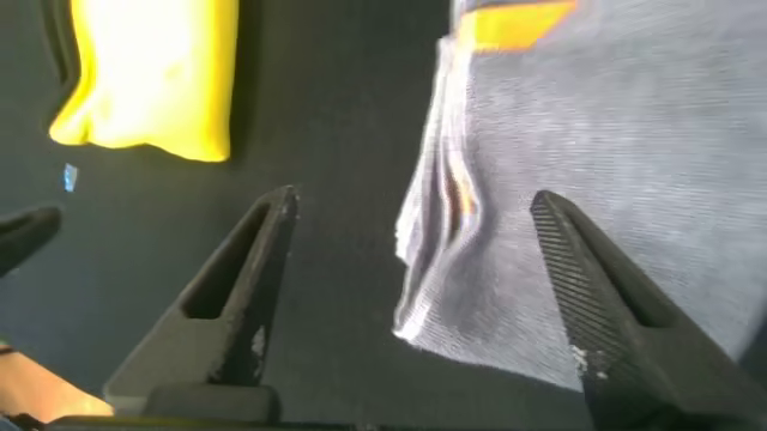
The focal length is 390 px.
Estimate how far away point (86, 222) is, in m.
0.371
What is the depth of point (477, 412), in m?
0.251
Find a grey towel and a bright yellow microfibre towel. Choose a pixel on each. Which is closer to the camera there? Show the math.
Grey towel: at (614, 117), depth ~ 17.1 cm
Bright yellow microfibre towel: at (150, 97), depth ~ 25.8 cm
Depths: 17.1 < 25.8
Answer: grey towel
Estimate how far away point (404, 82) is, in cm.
24.0
